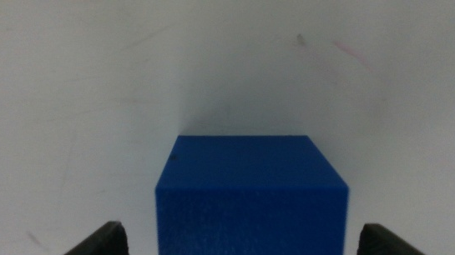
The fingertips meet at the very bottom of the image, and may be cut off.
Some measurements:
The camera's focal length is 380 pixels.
Input: How much should the end effector move right or left, up or down, and forward or back to get to the blue cube at (250, 207) (cm)?
Output: Estimate: 0.1 centimetres right, 2.3 centimetres up and 1.3 centimetres back.
